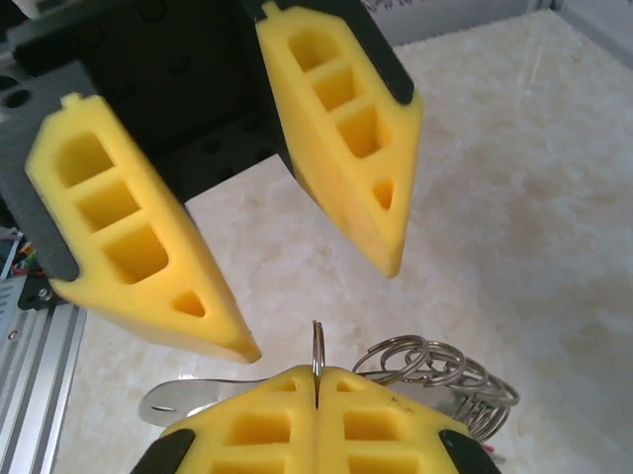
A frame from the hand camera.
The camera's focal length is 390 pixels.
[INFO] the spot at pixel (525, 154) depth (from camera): 443 mm
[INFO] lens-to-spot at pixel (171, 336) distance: 78 mm
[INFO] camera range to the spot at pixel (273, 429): 72 mm
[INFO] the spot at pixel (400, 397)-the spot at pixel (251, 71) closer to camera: The spot at pixel (400, 397)
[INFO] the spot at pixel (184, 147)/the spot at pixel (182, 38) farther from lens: The spot at pixel (184, 147)
